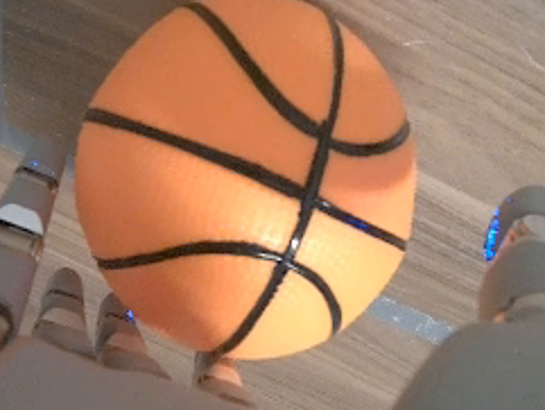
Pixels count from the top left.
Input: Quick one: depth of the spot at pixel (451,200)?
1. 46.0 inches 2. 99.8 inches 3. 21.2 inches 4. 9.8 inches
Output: 4.
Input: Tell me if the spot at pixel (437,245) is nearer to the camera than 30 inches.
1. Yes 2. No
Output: 1.
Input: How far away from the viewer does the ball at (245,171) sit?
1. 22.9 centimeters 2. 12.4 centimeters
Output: 2.
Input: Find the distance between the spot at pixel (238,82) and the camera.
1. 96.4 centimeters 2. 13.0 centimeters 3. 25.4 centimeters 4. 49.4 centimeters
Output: 2.
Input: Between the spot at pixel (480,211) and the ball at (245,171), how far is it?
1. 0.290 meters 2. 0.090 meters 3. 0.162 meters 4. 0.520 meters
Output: 3.
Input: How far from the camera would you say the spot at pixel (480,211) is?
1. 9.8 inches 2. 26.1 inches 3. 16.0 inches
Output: 1.
